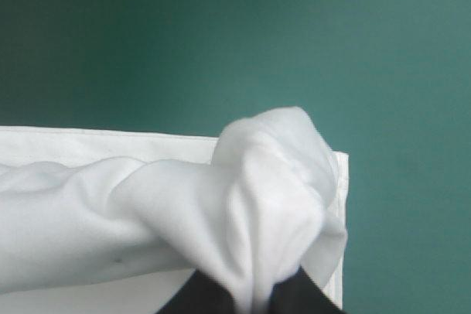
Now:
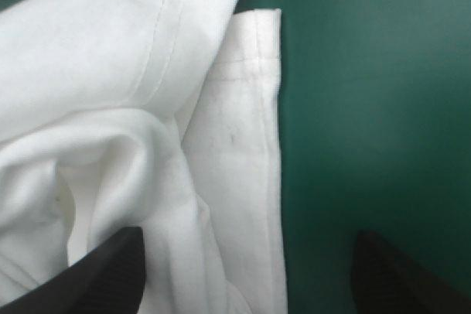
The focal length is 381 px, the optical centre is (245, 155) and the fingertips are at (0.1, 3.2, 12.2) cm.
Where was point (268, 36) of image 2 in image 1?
[345, 167]
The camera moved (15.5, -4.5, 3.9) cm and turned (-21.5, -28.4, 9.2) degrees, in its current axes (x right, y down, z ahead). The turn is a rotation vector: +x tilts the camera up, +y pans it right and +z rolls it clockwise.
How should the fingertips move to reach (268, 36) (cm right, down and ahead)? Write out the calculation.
Match in image 1: (345, 167)
Lens distortion: small
Without the rotation = (345, 167) rotated by (21.5, 28.4, -9.2) degrees = (612, -51)
Parallax in x = 612 − 268 = 344 px
Pixels from centre = 612 − 245 = 367 px
Depth = (focal length × move right − pixels from centre × move ahead) / parallax = (381 × 15.5 − 367 × 3.9) / 344 = (5905.5 − 1431.3) / 344 = 4474.2 / 344 = 13.0 cm
Right of the camera = (x − centre x) × depth / focal length = (268 − 245) × 13.0 / 381 = 0.8 cm
Down from the camera = (y − centre y) × depth / focal length = (36 − 155) × 13.0 / 381 = -4.1 cm
Offset = (right, down, depth) − fingertips = (0.8, -4.1, 13.0) − (0.1, 3.2, 12.2) = (0.7, -7.3, 0.8) cm
Between the fingers? no
